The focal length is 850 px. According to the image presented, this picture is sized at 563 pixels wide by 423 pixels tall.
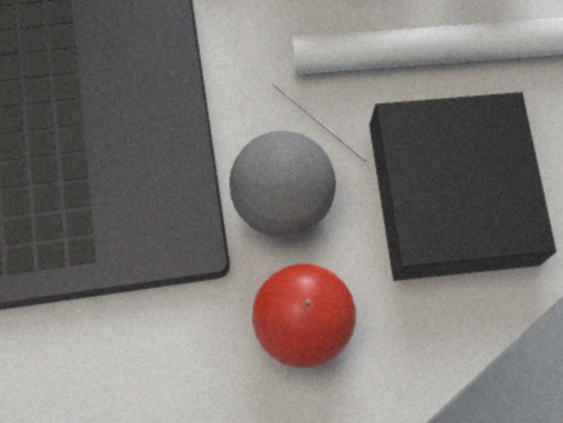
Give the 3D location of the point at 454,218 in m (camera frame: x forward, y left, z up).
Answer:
(0.527, -0.108, -0.004)

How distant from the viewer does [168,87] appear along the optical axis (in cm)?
57.6

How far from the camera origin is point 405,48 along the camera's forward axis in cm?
57.8

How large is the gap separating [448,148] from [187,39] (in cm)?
19.4

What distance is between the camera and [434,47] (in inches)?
22.82

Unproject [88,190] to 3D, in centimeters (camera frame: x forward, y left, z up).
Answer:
(54.9, 12.3, 1.3)

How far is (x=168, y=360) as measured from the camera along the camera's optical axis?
52.7 centimetres

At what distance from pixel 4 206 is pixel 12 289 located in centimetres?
5.4

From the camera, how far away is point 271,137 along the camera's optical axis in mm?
515

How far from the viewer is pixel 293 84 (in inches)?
23.34

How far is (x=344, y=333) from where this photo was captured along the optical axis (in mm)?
490

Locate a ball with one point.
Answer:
[282,183]

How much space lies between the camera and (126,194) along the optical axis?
550mm

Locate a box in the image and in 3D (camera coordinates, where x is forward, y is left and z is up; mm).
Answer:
(460, 186), at (535, -114, 16)
